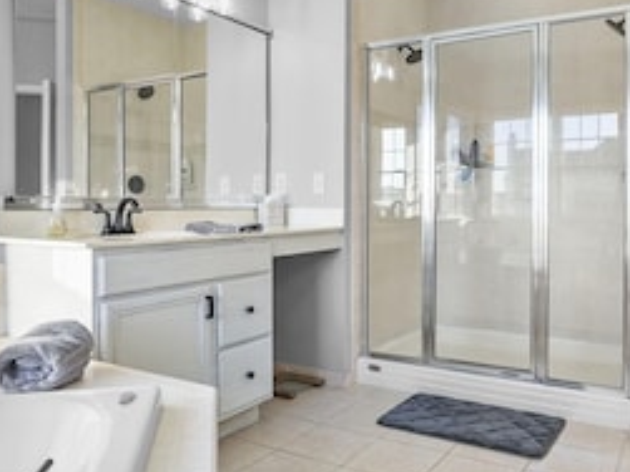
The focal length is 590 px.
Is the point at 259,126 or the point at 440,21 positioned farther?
the point at 440,21

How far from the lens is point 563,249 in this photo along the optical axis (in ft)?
10.8

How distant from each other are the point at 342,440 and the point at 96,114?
1765 mm

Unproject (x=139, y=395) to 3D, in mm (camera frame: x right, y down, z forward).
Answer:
(-407, 380, 1487)

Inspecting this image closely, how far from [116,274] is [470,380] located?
6.07ft

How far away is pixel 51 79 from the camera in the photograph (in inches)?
98.1

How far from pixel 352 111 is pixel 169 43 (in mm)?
999

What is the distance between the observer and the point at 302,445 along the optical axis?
2.55 metres

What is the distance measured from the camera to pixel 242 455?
247 centimetres

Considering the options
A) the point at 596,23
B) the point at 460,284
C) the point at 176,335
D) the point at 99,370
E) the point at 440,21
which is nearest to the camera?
the point at 99,370

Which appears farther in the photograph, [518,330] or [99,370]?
[518,330]

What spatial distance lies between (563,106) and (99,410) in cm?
265

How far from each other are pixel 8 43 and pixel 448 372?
8.17 ft

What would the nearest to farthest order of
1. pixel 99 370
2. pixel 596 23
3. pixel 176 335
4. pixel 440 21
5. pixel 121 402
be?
pixel 121 402 < pixel 99 370 < pixel 176 335 < pixel 596 23 < pixel 440 21

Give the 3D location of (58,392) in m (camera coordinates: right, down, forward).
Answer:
(-0.61, 0.38, 1.54)

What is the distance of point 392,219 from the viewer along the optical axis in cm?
349

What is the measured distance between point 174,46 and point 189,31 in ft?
0.44

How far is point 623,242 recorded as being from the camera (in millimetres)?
2921

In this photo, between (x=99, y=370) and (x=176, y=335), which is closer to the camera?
(x=99, y=370)

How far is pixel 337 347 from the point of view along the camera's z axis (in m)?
3.37

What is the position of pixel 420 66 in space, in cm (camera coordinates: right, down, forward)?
(62, -97, 330)

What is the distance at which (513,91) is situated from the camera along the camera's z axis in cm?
315

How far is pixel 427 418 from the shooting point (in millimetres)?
2777
